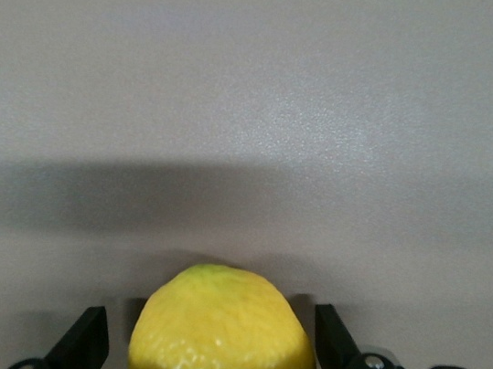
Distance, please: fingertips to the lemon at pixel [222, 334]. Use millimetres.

about 54 mm

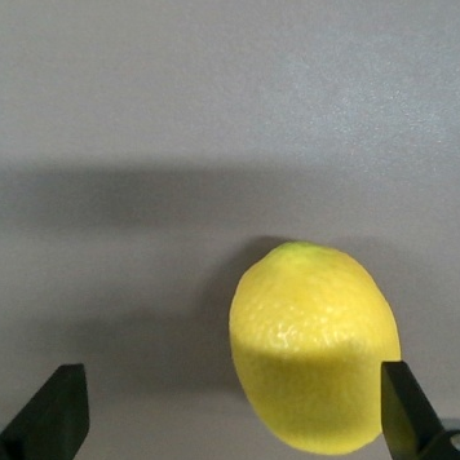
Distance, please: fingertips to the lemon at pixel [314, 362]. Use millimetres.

about 27 mm

